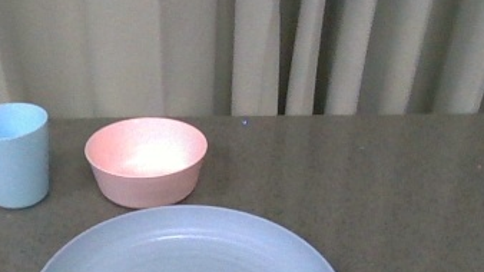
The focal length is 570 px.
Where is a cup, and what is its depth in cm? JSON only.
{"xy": [2, 163], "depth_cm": 51.4}
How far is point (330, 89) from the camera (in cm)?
70.5
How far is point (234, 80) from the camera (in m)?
0.698
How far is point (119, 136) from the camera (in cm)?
60.5
